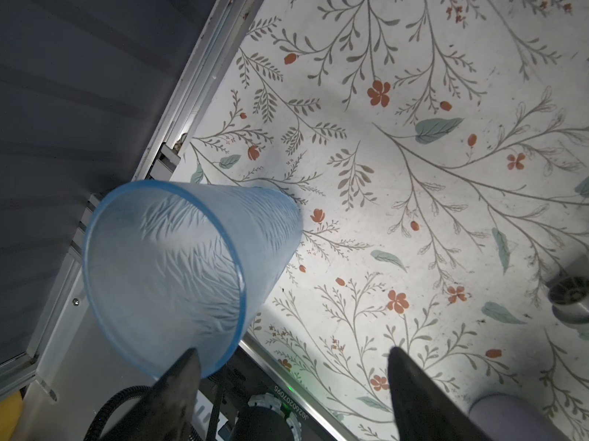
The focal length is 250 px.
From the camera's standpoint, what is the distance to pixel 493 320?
20.0 centimetres

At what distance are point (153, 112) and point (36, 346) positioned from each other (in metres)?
0.374

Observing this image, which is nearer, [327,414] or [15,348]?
[327,414]

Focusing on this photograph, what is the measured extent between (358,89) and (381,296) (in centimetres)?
16.6

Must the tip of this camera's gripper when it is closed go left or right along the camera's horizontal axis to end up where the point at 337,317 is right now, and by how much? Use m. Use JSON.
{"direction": "right", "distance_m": 0.041}

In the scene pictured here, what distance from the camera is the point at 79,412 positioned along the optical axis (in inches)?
13.96

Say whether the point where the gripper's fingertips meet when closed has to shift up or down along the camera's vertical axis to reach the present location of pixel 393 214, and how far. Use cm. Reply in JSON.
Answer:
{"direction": "up", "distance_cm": 5.6}

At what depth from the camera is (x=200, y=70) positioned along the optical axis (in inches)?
10.16

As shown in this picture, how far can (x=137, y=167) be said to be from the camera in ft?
1.039

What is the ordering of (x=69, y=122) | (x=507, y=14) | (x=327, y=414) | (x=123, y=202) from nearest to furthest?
(x=123, y=202), (x=507, y=14), (x=69, y=122), (x=327, y=414)

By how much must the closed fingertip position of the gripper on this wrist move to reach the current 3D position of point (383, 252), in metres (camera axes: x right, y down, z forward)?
(0.078, -0.025, 0.120)

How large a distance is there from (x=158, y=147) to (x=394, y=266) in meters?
0.279

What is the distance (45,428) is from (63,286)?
238 millimetres

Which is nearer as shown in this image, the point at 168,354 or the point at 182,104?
the point at 168,354

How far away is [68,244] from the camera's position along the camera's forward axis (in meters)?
0.310

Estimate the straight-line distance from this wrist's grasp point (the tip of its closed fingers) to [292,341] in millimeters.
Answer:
167

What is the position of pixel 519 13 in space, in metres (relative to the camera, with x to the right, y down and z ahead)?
(0.153, -0.132, 0.169)

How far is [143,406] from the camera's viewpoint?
66 mm

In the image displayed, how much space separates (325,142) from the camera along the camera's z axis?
0.213m

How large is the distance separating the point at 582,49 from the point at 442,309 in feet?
0.629

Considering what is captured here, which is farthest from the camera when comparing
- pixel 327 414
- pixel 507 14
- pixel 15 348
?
pixel 15 348

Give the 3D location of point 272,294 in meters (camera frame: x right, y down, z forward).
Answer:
(-0.022, 0.070, 0.247)

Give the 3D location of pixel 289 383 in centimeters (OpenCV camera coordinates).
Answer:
(-0.6, 15.7, 25.5)

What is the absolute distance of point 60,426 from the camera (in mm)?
371

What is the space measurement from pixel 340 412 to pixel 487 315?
160mm

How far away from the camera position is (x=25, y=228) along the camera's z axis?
0.252 meters

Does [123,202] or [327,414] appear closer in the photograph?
[123,202]
